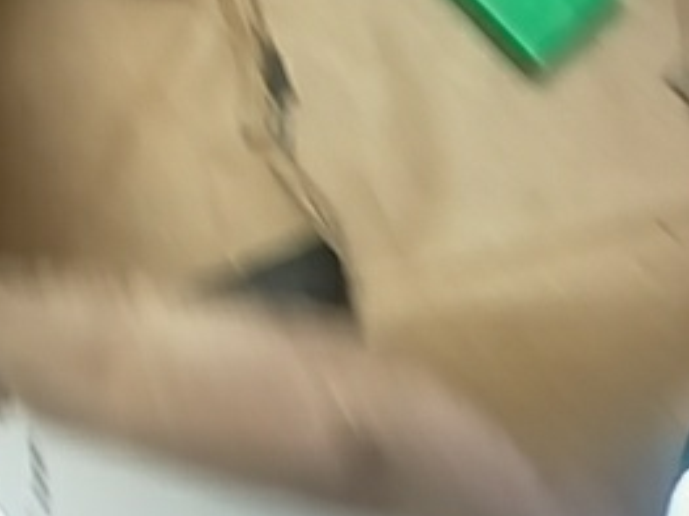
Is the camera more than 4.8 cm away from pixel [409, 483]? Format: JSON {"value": true}
